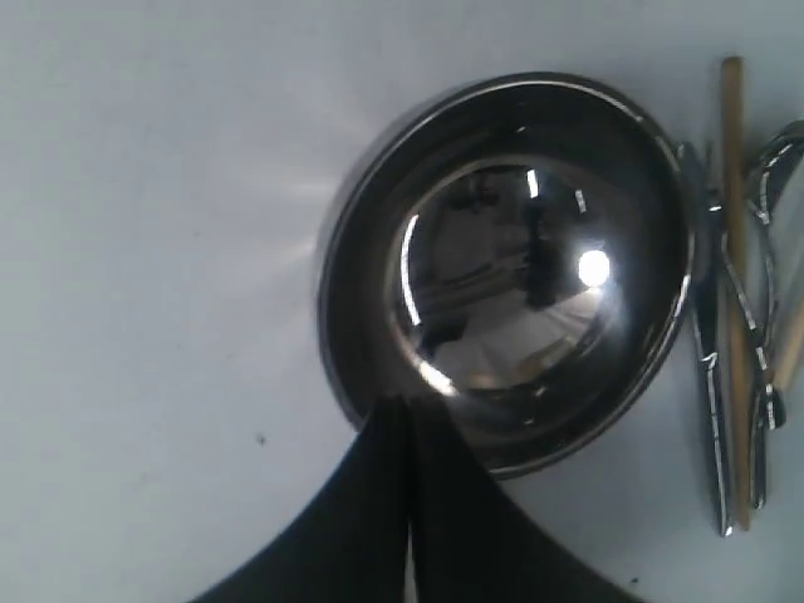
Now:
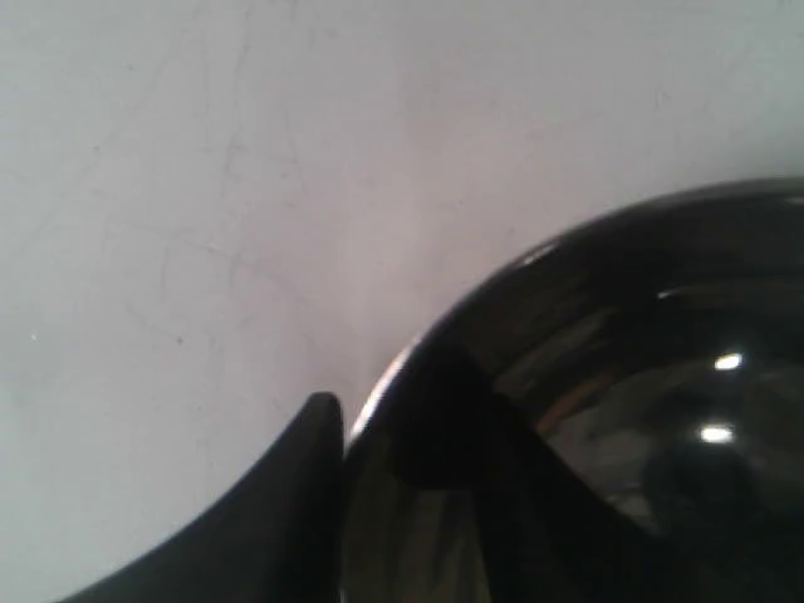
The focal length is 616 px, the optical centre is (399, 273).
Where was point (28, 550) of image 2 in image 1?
[26, 326]
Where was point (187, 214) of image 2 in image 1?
[122, 105]
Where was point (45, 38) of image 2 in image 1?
out of view
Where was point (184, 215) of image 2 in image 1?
[119, 106]
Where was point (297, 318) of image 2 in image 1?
[198, 176]
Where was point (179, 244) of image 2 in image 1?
[117, 125]
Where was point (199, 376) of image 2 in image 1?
[135, 213]
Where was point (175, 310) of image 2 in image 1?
[117, 169]
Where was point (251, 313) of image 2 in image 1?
[168, 172]
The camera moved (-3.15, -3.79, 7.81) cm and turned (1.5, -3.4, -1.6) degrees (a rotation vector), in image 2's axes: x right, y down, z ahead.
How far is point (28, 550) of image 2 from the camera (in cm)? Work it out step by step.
In image 1: (26, 326)
Lens distortion: small
Corrected for the turn = (26, 326) rotated by (-1.5, 3.4, 1.6) degrees = (72, 331)
Parallax in y = 331 - 550 = -219 px
Pixels from centre = 331 - 273 = 58 px
Depth = (focal length * move down - pixels from centre * move ahead) / parallax = (616 * (-3.79) - 58 * 7.81) / (-219) = (-2334.64 - 452.98) / (-219) = -2787.62 / (-219) = 12.7 cm
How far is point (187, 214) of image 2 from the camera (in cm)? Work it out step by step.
In image 1: (122, 105)
Lens distortion: small
Corrected for the turn = (122, 105) rotated by (-1.5, 3.4, 1.6) degrees = (171, 119)
Parallax in y = 119 - 214 = -95 px
Pixels from centre = 119 - 273 = -154 px
Depth = (focal length * move down - pixels from centre * move ahead) / parallax = (616 * (-3.79) - (-154) * 7.81) / (-95) = (-2334.64 - (-1202.74)) / (-95) = -1131.9 / (-95) = 11.9 cm
